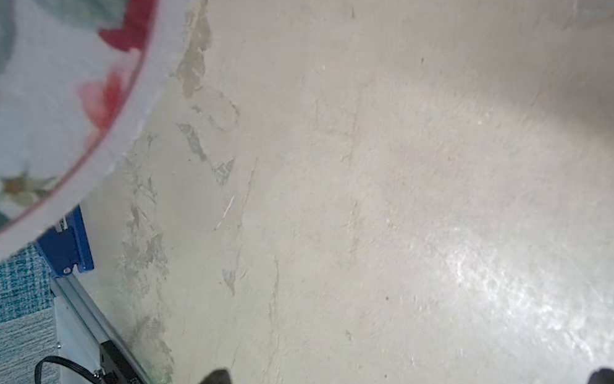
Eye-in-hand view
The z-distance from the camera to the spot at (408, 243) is 19 centimetres.
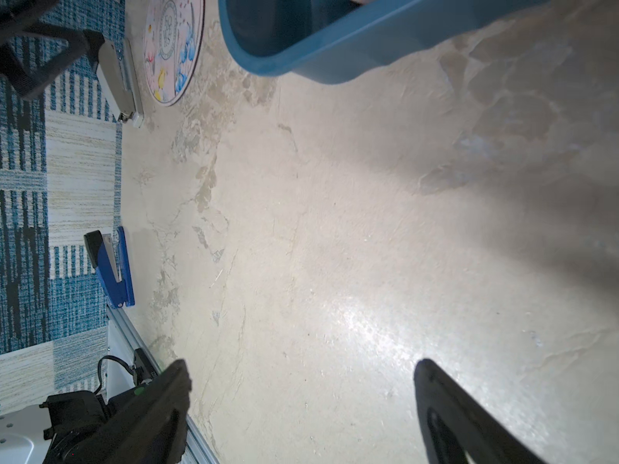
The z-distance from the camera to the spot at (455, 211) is 15 centimetres.
